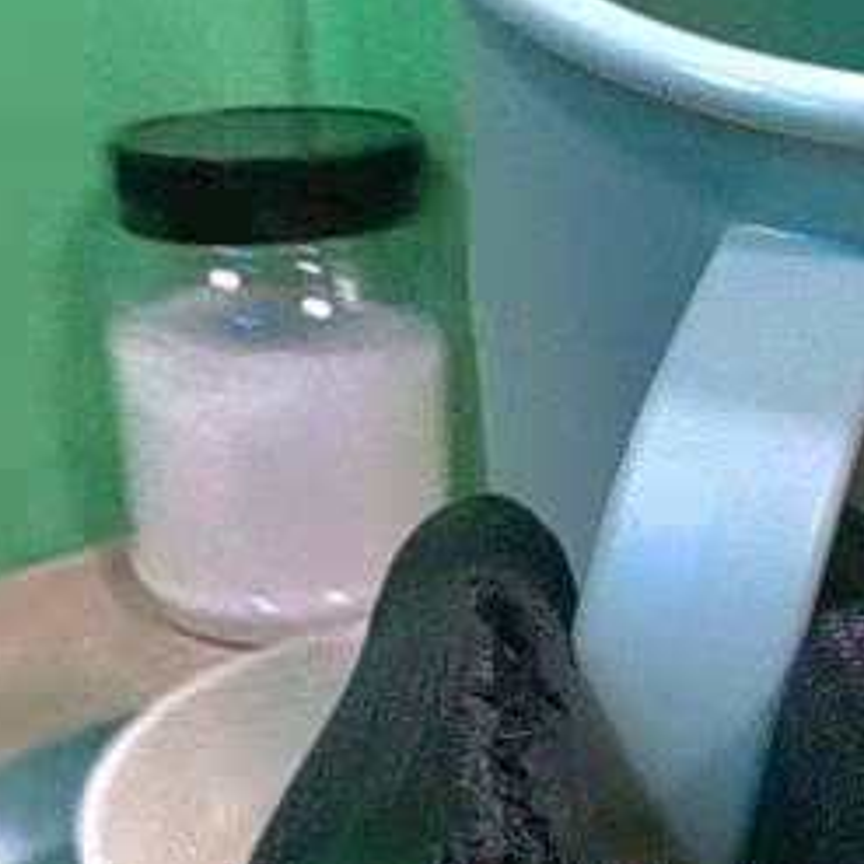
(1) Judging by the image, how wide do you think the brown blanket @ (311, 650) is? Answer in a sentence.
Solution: This image doesn't seem to have a brown blanket in it.
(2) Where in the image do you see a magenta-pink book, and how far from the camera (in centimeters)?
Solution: I don't see the magenta-pink book anywhere in the frame.
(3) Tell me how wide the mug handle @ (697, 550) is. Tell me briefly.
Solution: Approximately 1.2 centimeters.
